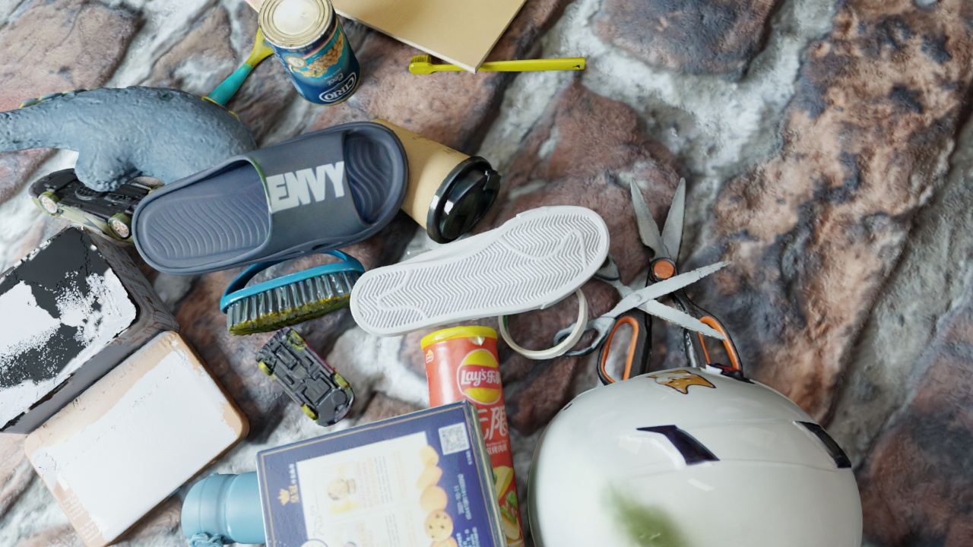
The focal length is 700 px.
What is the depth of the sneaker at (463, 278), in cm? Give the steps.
Opposite edges: (357, 324), (607, 228)
Real span parallel to the image plane ≈ 25.1 cm
Span in the image = sqrt((607 - 357)^2 + (324 - 228)^2) = 268 px
Distance = focal length * real span / span in the image = 700 * 25.1 / 268 = 65.6 cm
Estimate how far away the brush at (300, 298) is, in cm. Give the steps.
Opposite edges: (221, 297), (363, 272)
Real span parallel to the image plane ≈ 14.1 cm
Span in the image = sqrt((363 - 221)^2 + (297 - 272)^2) = 144 px
Distance = focal length * real span / span in the image = 700 * 14.1 / 144 = 68.5 cm
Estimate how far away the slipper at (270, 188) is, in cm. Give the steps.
Opposite edges: (132, 241), (408, 166)
Real span parallel to the image plane ≈ 25.5 cm
Span in the image = sqrt((408 - 132)^2 + (241 - 166)^2) = 286 px
Distance = focal length * real span / span in the image = 700 * 25.5 / 286 = 62.4 cm
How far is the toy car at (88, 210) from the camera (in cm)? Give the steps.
Opposite edges: (28, 189), (131, 227)
Real span parallel to the image plane ≈ 11.3 cm
Span in the image = sqrt((131 - 28)^2 + (227 - 189)^2) = 110 px
Distance = focal length * real span / span in the image = 700 * 11.3 / 110 = 71.9 cm
